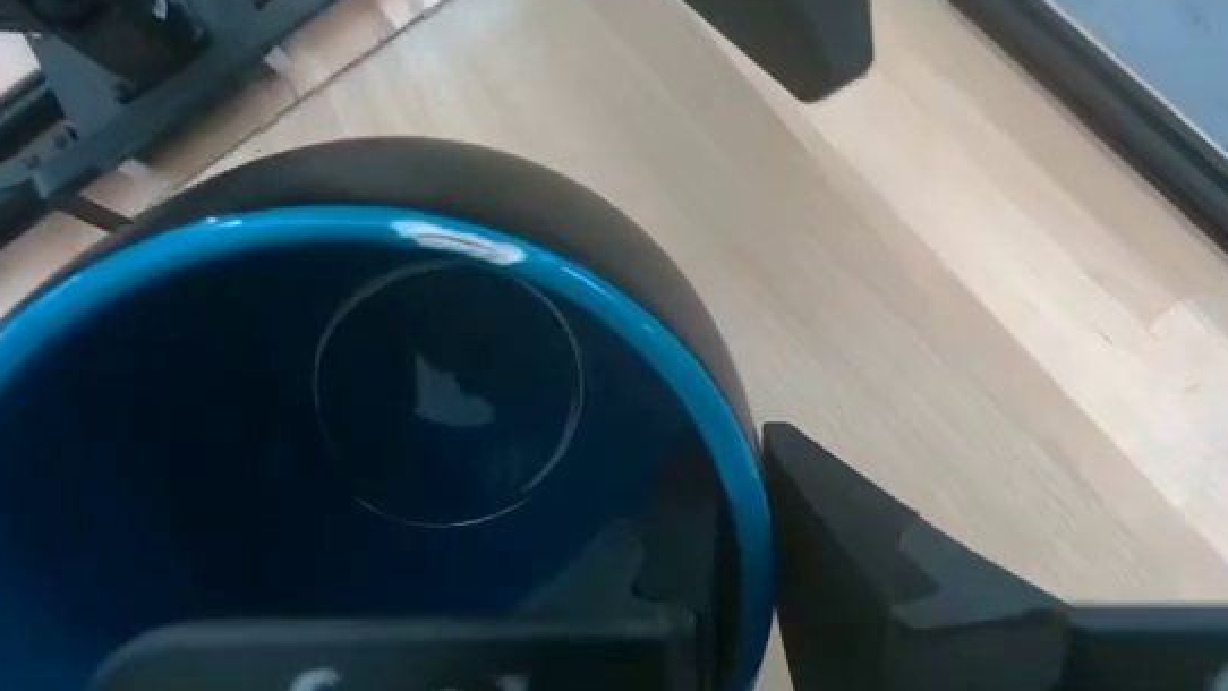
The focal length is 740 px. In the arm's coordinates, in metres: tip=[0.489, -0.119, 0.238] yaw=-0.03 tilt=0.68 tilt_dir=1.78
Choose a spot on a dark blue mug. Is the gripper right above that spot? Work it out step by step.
Dark blue mug: at (368, 377)
Spot straight below the gripper: (741, 469)
Error right in the image: about -0.080 m
Error up in the image: about 0.024 m
Image right, in the arm's axes = (cos(yaw), sin(yaw)) = (cos(-0.03), sin(-0.03)) = (1.000, -0.030)
Image up, in the arm's axes = (-sin(yaw), cos(yaw)) = (0.030, 1.000)
Move = error right * image right + error up * image up = -0.080 * (1.000, -0.030) + 0.024 * (0.030, 1.000) = (-0.079, 0.026) m
Goal = tip + move = (0.489, -0.119) + (-0.079, 0.026) = (0.410, -0.093) m
Length of the move = sqrt((-0.079)^2 + 0.026^2) = 0.083 m
Lined up (within 0.02 m)? 0.083 >= 0.02, so no
